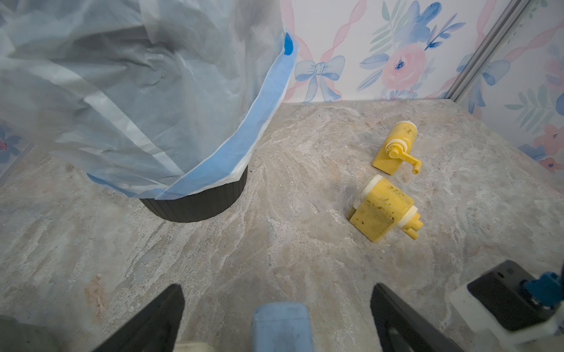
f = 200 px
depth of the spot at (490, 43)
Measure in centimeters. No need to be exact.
58 cm
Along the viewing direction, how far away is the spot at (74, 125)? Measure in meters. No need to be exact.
0.14 m
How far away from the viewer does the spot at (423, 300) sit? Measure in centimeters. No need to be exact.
27 cm
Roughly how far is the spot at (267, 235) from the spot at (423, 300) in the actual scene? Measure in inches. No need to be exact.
9 in
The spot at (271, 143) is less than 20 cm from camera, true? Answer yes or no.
No
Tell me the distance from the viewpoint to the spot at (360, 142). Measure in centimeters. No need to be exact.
48 cm
